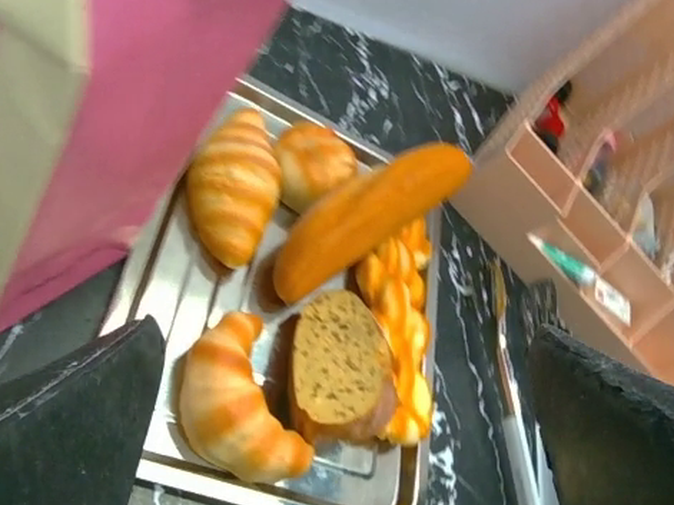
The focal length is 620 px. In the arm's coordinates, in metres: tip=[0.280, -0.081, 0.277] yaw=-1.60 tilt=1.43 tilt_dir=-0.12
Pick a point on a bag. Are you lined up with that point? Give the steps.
Bag: pixel (5, 55)
Spot straight below the gripper: (80, 496)
Gap right in the image ≈ -0.092 m
Gap up in the image ≈ 0.093 m
Image right, in the arm's axes = (cos(yaw), sin(yaw)) = (cos(-1.60), sin(-1.60)) = (-0.029, -1.000)
Image up, in the arm's axes = (-sin(yaw), cos(yaw)) = (1.000, -0.029)
Move = gap right · image right + gap up · image up = -0.092 · (-0.029, -1.000) + 0.093 · (1.000, -0.029) = (0.096, 0.089) m
Target = tip + move = (0.280, -0.081) + (0.096, 0.089) = (0.376, 0.008) m
Length of the move = √(0.096² + 0.089²) = 0.131 m
Lined up (within 0.02 m)? 0.131 ≥ 0.02, so no
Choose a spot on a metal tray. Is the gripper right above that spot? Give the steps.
Metal tray: pixel (358, 497)
Spot straight below the gripper: (80, 496)
Gap right in the image ≈ 0.186 m
Gap up in the image ≈ 0.018 m
Image right, in the arm's axes = (cos(yaw), sin(yaw)) = (cos(-1.60), sin(-1.60)) = (-0.029, -1.000)
Image up, in the arm's axes = (-sin(yaw), cos(yaw)) = (1.000, -0.029)
Move = gap right · image right + gap up · image up = 0.186 · (-0.029, -1.000) + 0.018 · (1.000, -0.029) = (0.013, -0.187) m
Target = tip + move = (0.280, -0.081) + (0.013, -0.187) = (0.293, -0.268) m
Length of the move = √(0.013² + (-0.187)²) = 0.187 m
Lined up (within 0.02 m)? 0.187 ≥ 0.02, so no
